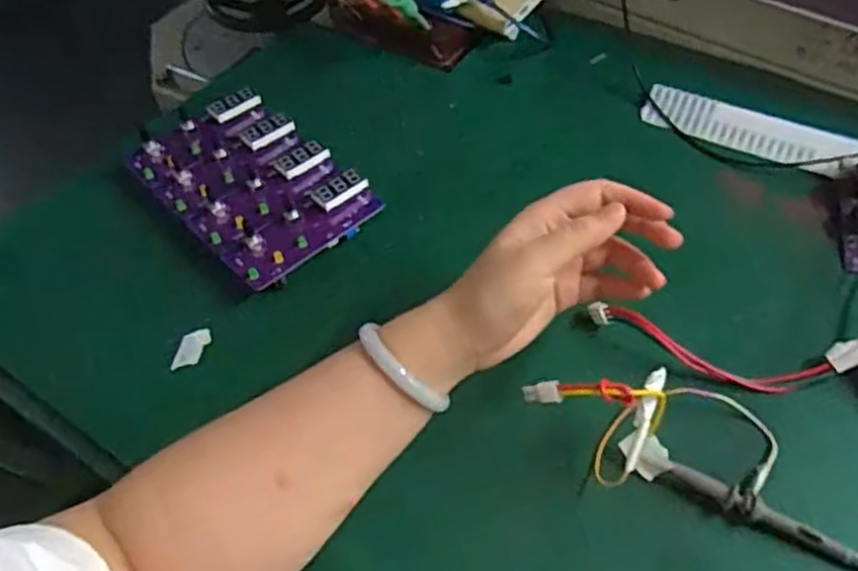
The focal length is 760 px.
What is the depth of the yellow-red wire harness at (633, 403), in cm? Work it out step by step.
Opposite edges: (523, 394), (668, 395)
Actual span ≈ 8.2 cm
Apparent span = sqrt((668 - 523)^2 + (395 - 394)^2) = 145 px
Depth = focal length * actual span / apparent span = 760 * 8.2 / 145 = 43.0 cm
